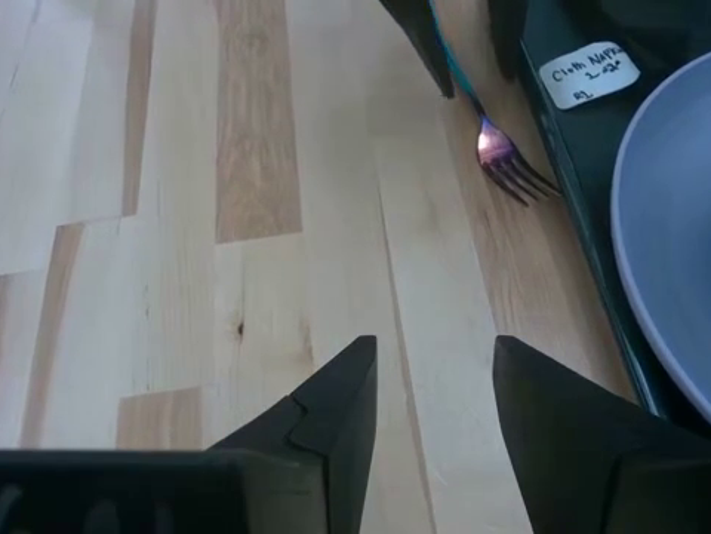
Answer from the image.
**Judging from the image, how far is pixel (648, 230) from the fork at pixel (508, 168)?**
0.081 m.

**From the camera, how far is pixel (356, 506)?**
0.075 m.

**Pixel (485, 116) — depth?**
0.279 m.

